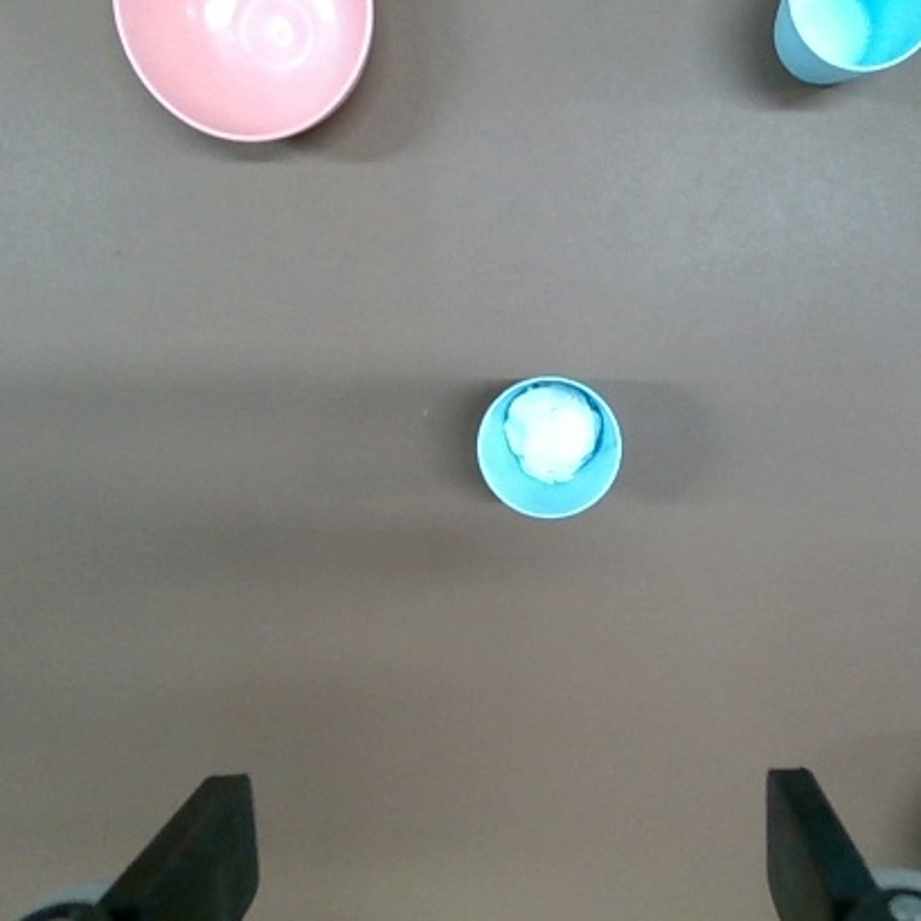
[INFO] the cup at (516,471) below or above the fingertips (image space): above
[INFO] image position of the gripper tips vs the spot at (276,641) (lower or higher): lower
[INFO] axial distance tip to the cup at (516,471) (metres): 0.368
